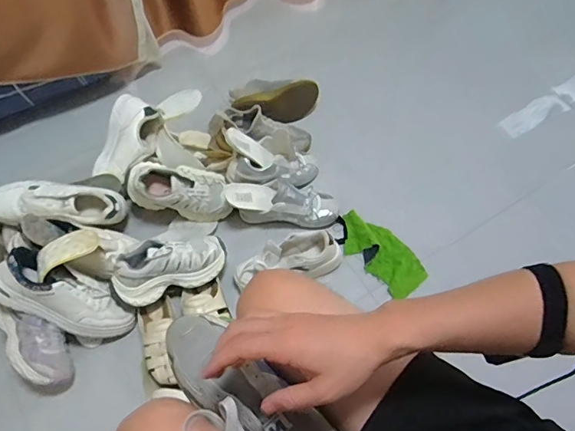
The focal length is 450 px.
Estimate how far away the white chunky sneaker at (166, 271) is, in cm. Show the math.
Edge pixels: (112, 285), (223, 245)
Physical size across the view ≈ 26.9 cm
Size in pixels = sqrt((223 - 112)^2 + (285 - 245)^2) = 118 px
Distance from the camera = focal length * physical size / size in pixels = 450 * 26.9 / 118 = 102.6 cm
